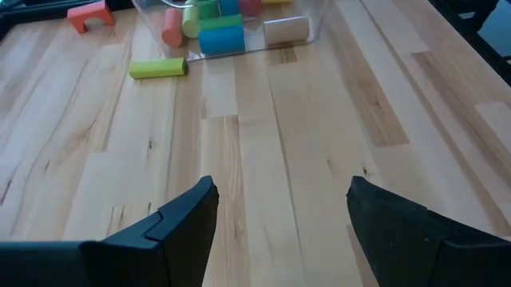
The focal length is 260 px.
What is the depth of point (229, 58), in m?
0.37
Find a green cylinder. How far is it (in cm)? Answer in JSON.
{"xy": [229, 21], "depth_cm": 36.6}
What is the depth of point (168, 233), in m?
0.06
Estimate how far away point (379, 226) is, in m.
0.08
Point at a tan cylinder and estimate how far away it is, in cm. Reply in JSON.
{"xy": [288, 29], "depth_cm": 36.5}
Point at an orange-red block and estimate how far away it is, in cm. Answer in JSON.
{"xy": [84, 12], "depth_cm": 42.9}
